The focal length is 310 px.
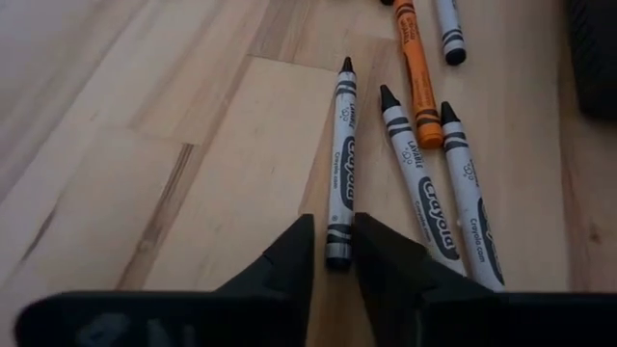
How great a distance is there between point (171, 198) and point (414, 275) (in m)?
0.094

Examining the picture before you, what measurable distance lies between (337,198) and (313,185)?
13 millimetres

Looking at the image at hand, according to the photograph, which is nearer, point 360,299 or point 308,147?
point 360,299

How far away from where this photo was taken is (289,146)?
12.7cm

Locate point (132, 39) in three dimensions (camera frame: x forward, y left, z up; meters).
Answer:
(0.153, 0.088, 0.068)

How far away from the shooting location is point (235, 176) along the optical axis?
122mm

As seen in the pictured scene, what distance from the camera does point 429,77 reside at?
5.17 inches

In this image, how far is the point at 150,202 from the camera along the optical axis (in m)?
0.119

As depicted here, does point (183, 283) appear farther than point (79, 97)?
No

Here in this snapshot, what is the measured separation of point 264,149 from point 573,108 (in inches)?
5.07

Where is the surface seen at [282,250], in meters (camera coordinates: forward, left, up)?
(0.076, 0.007, -0.018)

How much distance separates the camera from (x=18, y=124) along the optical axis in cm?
13.5

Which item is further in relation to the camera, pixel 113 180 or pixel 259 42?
pixel 259 42

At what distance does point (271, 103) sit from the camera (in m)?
0.135

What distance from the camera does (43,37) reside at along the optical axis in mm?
155

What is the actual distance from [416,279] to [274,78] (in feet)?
0.354

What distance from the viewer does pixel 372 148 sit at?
0.125 metres

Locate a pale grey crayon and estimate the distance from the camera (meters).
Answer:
[339, 153], 0.118 meters
